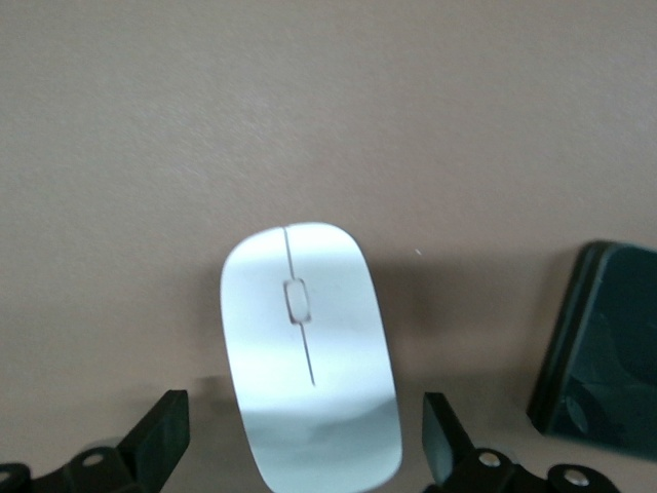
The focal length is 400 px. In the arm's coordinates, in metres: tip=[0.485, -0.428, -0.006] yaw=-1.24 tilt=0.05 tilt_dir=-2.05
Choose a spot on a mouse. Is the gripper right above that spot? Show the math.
Mouse: at (309, 350)
Spot straight below the gripper: (306, 401)
Gap right in the picture ≈ 0.002 m
Gap up in the picture ≈ 0.027 m
Picture right, in the arm's axes = (cos(yaw), sin(yaw)) = (cos(-1.24), sin(-1.24)) = (0.325, -0.946)
Picture up, in the arm's axes = (-sin(yaw), cos(yaw)) = (0.946, 0.325)
Move = gap right * picture right + gap up * picture up = 0.002 * (0.325, -0.946) + 0.027 * (0.946, 0.325) = (0.026, 0.007) m
Target = tip + move = (0.485, -0.428) + (0.026, 0.007) = (0.511, -0.421) m
Length of the move = sqrt(0.026^2 + 0.007^2) = 0.027 m
Lined up (within 0.02 m)? 0.027 >= 0.02, so no
